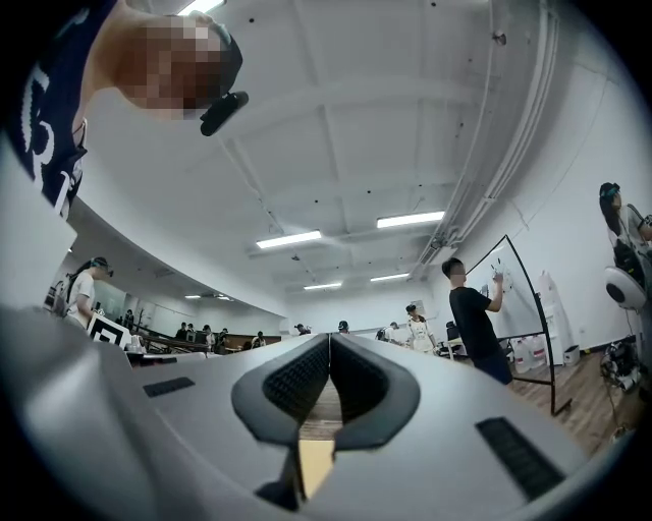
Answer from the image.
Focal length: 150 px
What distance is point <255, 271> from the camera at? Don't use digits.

four hundred sixty-one centimetres

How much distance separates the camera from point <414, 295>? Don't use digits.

five hundred seventy-nine centimetres

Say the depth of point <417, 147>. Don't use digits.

two hundred twenty-two centimetres

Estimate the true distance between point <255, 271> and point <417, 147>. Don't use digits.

five hundred twenty-one centimetres

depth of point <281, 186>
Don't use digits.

two hundred eighty-nine centimetres

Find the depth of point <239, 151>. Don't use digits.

two hundred sixteen centimetres

